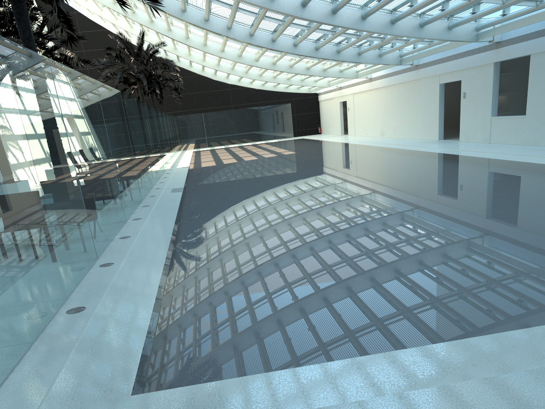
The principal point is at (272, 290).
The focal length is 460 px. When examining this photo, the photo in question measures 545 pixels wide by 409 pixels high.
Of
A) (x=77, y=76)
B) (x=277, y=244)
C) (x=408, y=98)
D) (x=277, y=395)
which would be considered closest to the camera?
(x=277, y=395)

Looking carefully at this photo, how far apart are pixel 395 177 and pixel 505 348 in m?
8.98

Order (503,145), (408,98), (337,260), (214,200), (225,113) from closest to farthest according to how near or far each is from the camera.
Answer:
(337,260), (214,200), (503,145), (408,98), (225,113)

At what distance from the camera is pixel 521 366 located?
299 centimetres

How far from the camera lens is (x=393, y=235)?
6411 millimetres

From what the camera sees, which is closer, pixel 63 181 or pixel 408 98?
pixel 63 181

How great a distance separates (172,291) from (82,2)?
101ft

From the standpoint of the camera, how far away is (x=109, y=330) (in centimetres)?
428

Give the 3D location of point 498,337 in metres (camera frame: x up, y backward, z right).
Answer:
(-0.34, -3.41, 1.67)

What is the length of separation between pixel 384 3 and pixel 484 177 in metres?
6.09

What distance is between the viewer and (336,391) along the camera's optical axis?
2.95 meters

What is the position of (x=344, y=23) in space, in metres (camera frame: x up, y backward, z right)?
(8.23, -14.31, 2.22)

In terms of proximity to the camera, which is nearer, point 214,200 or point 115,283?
point 115,283

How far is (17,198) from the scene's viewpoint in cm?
424

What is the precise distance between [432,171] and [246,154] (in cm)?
1540

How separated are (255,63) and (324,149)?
707 centimetres

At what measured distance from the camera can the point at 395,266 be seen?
5.17m

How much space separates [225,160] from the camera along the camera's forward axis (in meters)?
23.1

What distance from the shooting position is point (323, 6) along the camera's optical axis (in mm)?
14056

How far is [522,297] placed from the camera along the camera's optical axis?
4041 mm

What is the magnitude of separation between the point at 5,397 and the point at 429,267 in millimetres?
4122

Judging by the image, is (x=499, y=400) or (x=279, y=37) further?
(x=279, y=37)

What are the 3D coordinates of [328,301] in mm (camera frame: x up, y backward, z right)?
(-103, -4420, 535)
